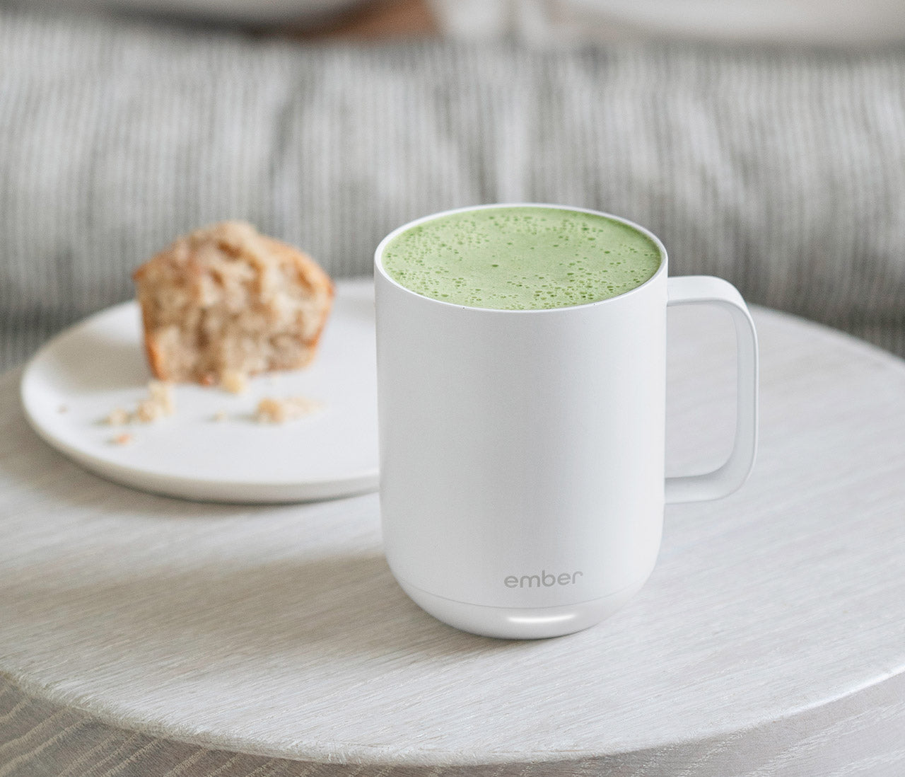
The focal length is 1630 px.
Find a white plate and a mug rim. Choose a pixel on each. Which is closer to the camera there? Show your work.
White plate: pixel (196, 430), depth ≈ 56.1 cm
Mug rim: pixel (517, 204), depth ≈ 47.9 cm
Depths: 47.9 < 56.1
Closer to the camera: mug rim
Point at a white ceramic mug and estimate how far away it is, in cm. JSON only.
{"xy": [537, 447], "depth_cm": 42.7}
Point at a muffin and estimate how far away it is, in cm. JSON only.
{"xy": [230, 306], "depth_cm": 61.0}
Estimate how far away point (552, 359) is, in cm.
41.9
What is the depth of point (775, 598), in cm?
47.6
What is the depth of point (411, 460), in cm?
44.1
